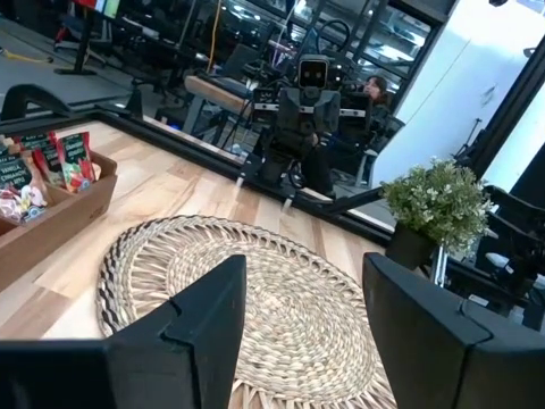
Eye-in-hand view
> sideways offset the packets @ (1, 181) vs gripper
Answer in m.
left 0.230m
> After a 0.43m push forward along its pointing axis, is the end effector still shy of the packets @ (1, 181)?
no
